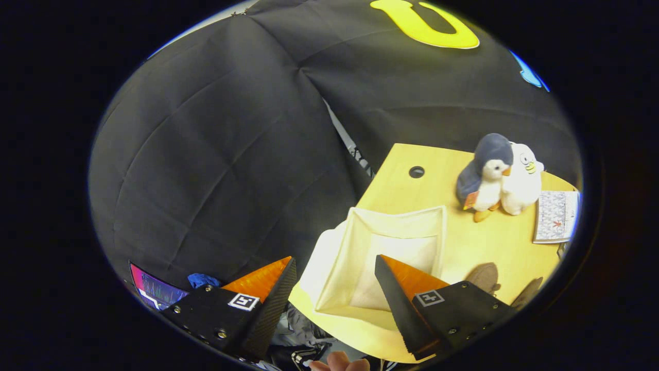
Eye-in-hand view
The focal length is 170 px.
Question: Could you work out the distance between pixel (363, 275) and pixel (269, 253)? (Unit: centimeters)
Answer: 63.3 centimeters

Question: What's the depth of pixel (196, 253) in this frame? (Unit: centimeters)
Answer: 53.8 centimeters

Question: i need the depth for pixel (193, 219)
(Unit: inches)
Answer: 20.0 inches

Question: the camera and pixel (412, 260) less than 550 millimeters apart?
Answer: Yep

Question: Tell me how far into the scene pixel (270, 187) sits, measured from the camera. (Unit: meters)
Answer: 0.731 meters

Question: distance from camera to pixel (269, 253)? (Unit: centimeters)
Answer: 82.4 centimeters

